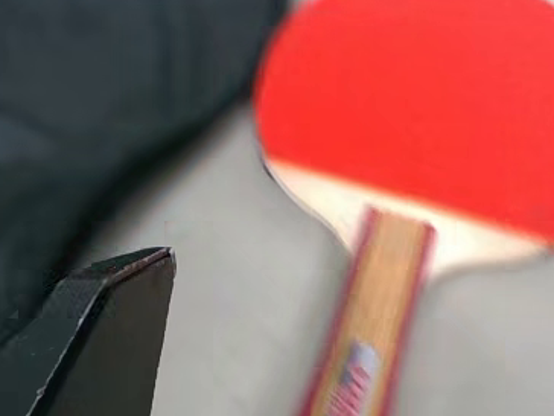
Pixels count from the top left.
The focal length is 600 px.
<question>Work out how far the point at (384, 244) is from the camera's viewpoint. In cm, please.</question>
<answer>I'd estimate 20.7cm.</answer>
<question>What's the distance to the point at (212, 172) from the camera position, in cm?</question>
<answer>23.8cm or so.</answer>
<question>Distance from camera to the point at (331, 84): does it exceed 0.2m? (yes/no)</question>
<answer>yes</answer>
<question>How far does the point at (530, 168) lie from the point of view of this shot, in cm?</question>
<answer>Roughly 22.5cm from the viewpoint.</answer>
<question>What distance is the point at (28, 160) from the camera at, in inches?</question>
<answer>Close to 9.2in.</answer>
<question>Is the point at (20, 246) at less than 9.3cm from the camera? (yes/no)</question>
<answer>no</answer>
